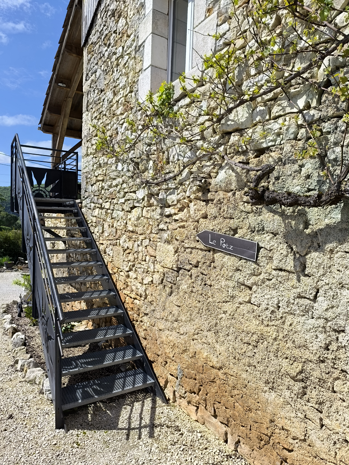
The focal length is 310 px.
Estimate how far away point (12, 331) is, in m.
4.420
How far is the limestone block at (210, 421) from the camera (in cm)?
242.6
